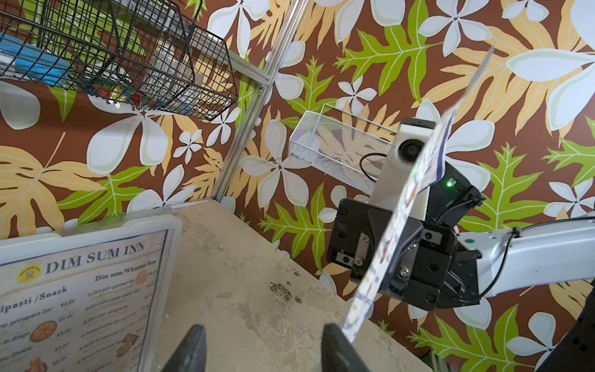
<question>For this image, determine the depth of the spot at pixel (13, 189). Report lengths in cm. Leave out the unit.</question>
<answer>37.6</answer>
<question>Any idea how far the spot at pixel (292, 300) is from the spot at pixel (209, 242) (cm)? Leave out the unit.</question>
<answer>23.1</answer>
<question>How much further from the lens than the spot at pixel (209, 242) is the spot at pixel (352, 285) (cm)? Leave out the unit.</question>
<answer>16.0</answer>
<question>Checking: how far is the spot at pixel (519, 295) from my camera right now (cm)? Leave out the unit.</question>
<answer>68.8</answer>
